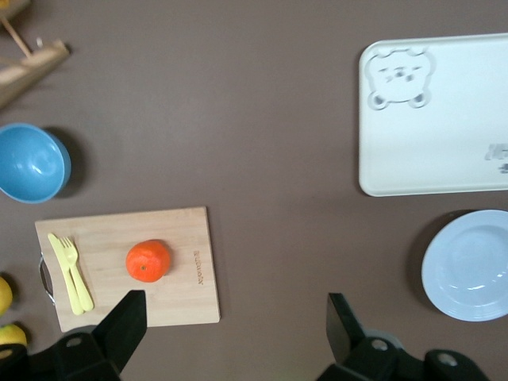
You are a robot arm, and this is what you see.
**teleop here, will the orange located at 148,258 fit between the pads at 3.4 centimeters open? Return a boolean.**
false

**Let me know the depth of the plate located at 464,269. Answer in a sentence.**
The estimated depth of the plate located at 464,269 from the camera is 59.1 centimeters.

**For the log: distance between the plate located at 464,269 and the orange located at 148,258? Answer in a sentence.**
A straight line from the plate located at 464,269 to the orange located at 148,258 would be 59.4 centimeters long.

